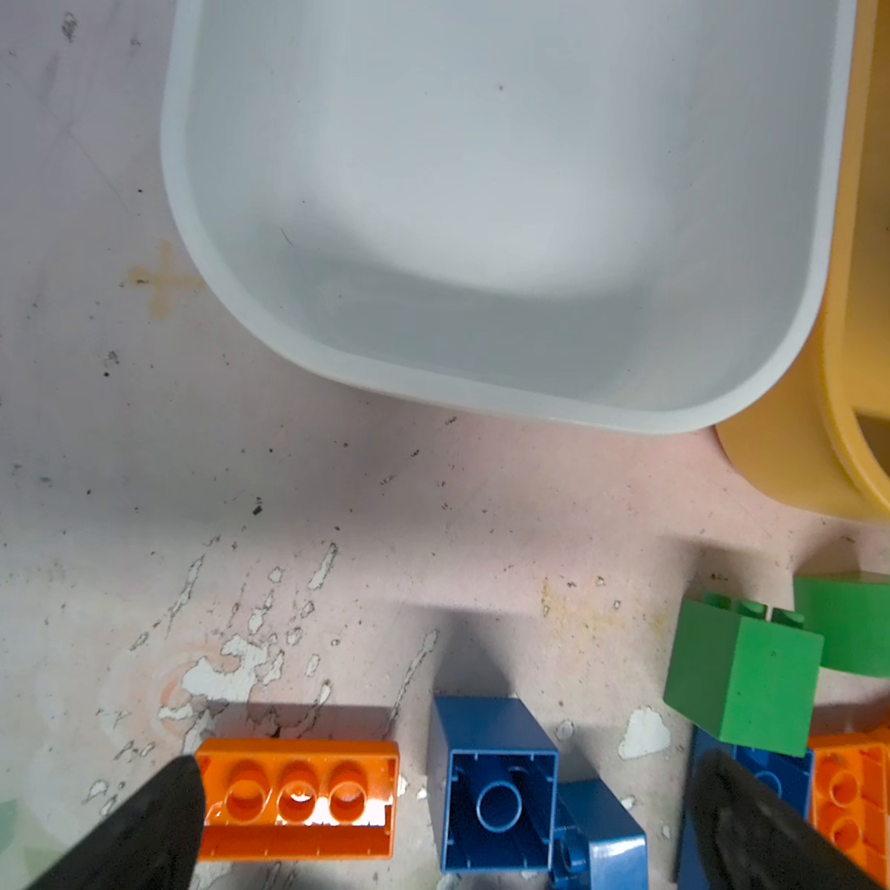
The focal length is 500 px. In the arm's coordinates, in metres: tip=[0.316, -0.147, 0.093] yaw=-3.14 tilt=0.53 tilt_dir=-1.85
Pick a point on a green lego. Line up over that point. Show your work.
Green lego: at (742, 678)
Spot straight below the gripper: (404, 643)
Error right in the image: about 0.106 m
Error up in the image: about -0.006 m
Image right, in the arm's axes = (cos(yaw), sin(yaw)) = (cos(-3.14), sin(-3.14)) = (-1.000, -0.002)
Image up, in the arm's axes = (-sin(yaw), cos(yaw)) = (0.002, -1.000)
Move = error right * image right + error up * image up = 0.106 * (-1.000, -0.002) + (-0.006) * (0.002, -1.000) = (-0.106, 0.006) m
Target = tip + move = (0.316, -0.147) + (-0.106, 0.006) = (0.210, -0.141) m
Distance to move = sqrt((-0.106)^2 + 0.006^2) = 0.106 m
Lined up to begin with (within 0.02 m)? 0.106 >= 0.02, so no
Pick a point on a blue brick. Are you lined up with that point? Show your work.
Blue brick: at (490, 749)
Spot straight below the gripper: (404, 643)
Error right in the image: about 0.022 m
Error up in the image: about -0.019 m
Image right, in the arm's axes = (cos(yaw), sin(yaw)) = (cos(-3.14), sin(-3.14)) = (-1.000, -0.002)
Image up, in the arm's axes = (-sin(yaw), cos(yaw)) = (0.002, -1.000)
Move = error right * image right + error up * image up = 0.022 * (-1.000, -0.002) + (-0.019) * (0.002, -1.000) = (-0.022, 0.019) m
Target = tip + move = (0.316, -0.147) + (-0.022, 0.019) = (0.294, -0.128) m
Distance to move = sqrt((-0.022)^2 + 0.019^2) = 0.029 m
Lined up (within 0.02 m)? 0.029 >= 0.02, so no
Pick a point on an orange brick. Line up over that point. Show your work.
Orange brick: at (297, 799)
Spot straight below the gripper: (404, 643)
Error right in the image: about -0.035 m
Error up in the image: about -0.043 m
Image right, in the arm's axes = (cos(yaw), sin(yaw)) = (cos(-3.14), sin(-3.14)) = (-1.000, -0.002)
Image up, in the arm's axes = (-sin(yaw), cos(yaw)) = (0.002, -1.000)
Move = error right * image right + error up * image up = -0.035 * (-1.000, -0.002) + (-0.043) * (0.002, -1.000) = (0.035, 0.043) m
Target = tip + move = (0.316, -0.147) + (0.035, 0.043) = (0.351, -0.104) m
Distance to move = sqrt(0.035^2 + 0.043^2) = 0.055 m
Lined up to begin with (within 0.02 m)? 0.055 >= 0.02, so no
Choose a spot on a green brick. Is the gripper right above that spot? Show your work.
Green brick: at (876, 616)
Spot straight below the gripper: (404, 643)
Error right in the image: about 0.164 m
Error up in the image: about 0.009 m
Image right, in the arm's axes = (cos(yaw), sin(yaw)) = (cos(-3.14), sin(-3.14)) = (-1.000, -0.002)
Image up, in the arm's axes = (-sin(yaw), cos(yaw)) = (0.002, -1.000)
Move = error right * image right + error up * image up = 0.164 * (-1.000, -0.002) + 0.009 * (0.002, -1.000) = (-0.164, -0.009) m
Target = tip + move = (0.316, -0.147) + (-0.164, -0.009) = (0.152, -0.156) m
Distance to move = sqrt((-0.164)^2 + (-0.009)^2) = 0.164 m
Lined up (within 0.02 m)? 0.164 >= 0.02, so no
